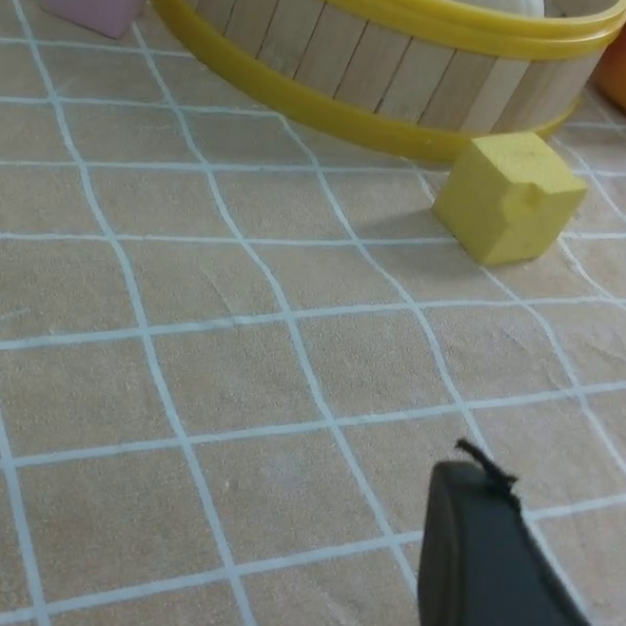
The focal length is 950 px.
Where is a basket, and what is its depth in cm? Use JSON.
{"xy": [413, 72], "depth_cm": 36.4}
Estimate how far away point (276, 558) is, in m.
0.241
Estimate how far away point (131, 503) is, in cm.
23.9
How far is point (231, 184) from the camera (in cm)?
34.3
